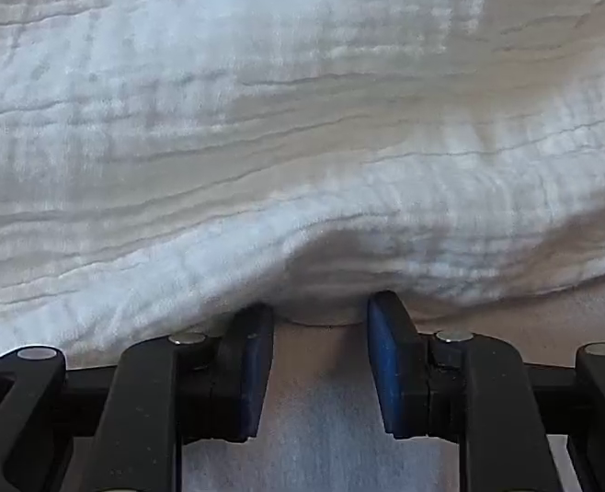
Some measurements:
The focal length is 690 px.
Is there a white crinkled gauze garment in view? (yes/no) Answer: Yes
